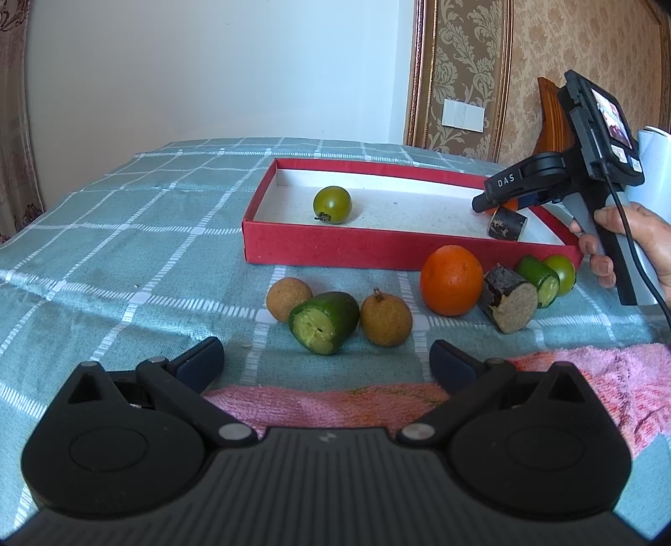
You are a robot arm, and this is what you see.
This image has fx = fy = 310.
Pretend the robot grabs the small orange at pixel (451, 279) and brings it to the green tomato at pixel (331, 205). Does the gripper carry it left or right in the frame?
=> left
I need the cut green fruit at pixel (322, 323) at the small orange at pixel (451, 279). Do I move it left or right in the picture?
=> right
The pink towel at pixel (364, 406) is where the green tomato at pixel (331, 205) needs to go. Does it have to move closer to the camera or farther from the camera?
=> closer
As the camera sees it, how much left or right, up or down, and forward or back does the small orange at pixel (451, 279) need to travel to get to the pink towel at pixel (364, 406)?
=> left by 56 mm, down by 48 mm and back by 53 mm
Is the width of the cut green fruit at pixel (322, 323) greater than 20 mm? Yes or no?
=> yes
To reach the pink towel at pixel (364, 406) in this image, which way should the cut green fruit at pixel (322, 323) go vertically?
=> down
